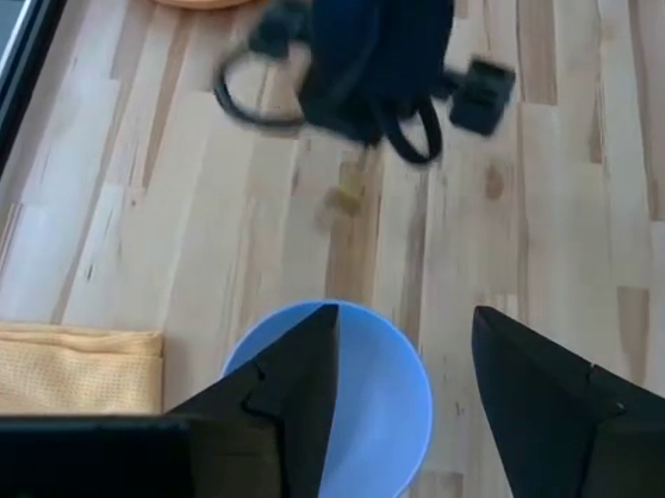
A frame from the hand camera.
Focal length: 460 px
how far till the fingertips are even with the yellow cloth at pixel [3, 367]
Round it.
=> 21 centimeters
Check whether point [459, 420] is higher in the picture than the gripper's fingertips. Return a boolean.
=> false
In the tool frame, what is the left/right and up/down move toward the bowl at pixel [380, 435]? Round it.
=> 1 centimeter to the left; 21 centimeters down
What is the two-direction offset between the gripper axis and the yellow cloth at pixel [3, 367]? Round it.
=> 31 centimeters to the left; 15 centimeters down
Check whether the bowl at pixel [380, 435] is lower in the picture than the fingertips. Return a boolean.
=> true
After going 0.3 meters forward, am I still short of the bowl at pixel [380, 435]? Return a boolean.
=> false
